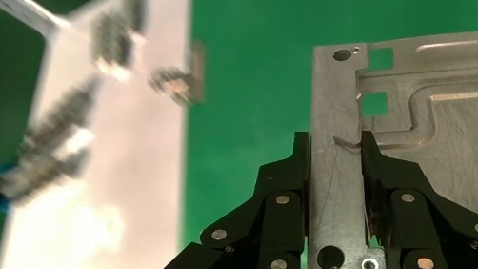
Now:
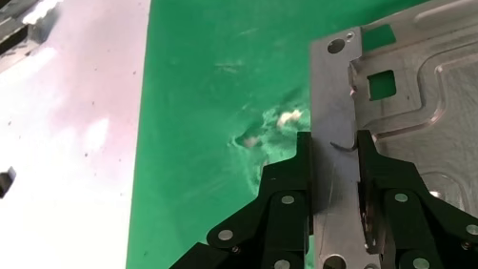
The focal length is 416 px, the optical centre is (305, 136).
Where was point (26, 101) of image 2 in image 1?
[64, 224]
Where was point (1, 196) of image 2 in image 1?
out of view
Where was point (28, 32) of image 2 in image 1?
[67, 165]
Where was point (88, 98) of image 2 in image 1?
[121, 222]
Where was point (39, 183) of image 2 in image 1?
out of view
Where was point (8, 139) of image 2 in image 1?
[47, 258]
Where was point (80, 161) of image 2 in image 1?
out of view
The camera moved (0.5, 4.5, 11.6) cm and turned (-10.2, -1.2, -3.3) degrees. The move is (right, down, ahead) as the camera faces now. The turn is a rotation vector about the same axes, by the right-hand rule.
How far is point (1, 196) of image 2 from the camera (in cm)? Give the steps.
Same point in image 1: out of view, so can't triangulate
Depth by eye ≈ 51.7 cm
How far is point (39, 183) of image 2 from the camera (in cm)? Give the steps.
Same point in image 1: out of view, so can't triangulate
Depth by eye ≈ 48.6 cm
